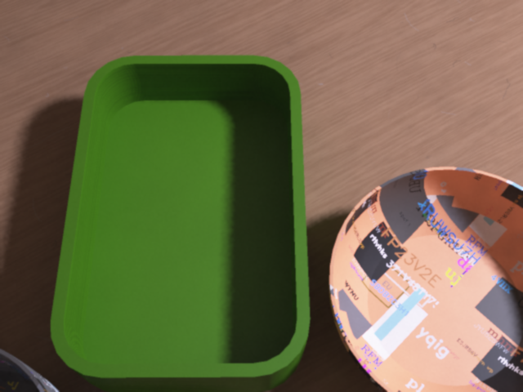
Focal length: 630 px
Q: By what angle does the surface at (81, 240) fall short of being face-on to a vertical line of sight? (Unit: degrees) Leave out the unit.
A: 90
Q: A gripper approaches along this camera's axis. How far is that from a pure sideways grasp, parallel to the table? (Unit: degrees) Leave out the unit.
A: 63
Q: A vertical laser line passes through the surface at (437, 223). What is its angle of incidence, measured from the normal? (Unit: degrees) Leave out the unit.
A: 34
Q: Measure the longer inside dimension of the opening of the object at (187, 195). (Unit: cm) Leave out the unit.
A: 18
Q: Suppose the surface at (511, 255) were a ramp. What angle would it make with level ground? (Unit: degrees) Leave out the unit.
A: 35
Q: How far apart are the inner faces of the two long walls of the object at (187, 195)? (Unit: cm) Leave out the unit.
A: 11
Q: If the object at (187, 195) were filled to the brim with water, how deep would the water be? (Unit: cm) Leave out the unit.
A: 4
